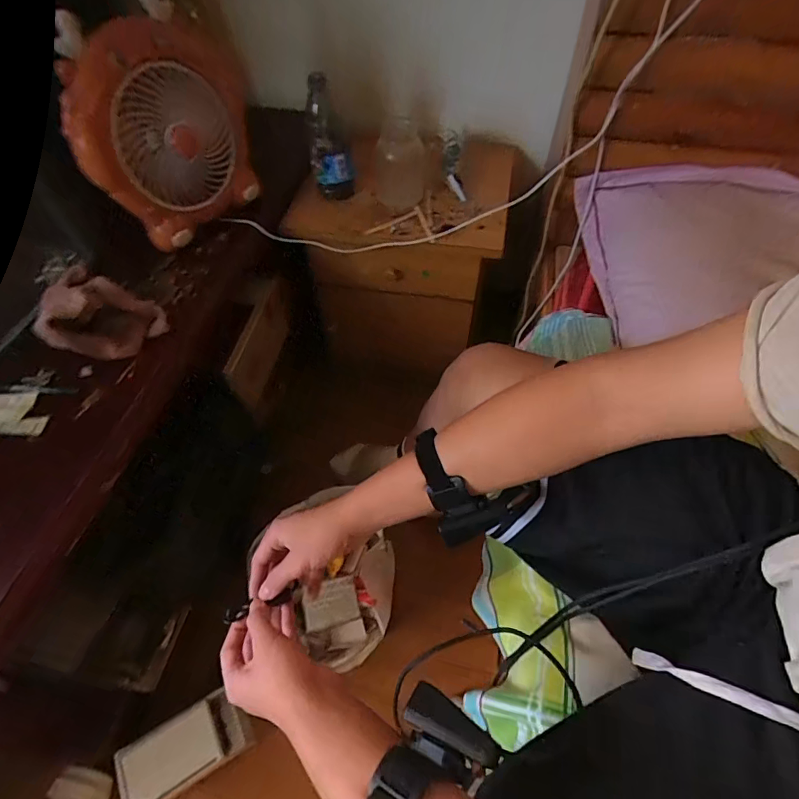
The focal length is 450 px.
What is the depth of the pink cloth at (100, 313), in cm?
57.6
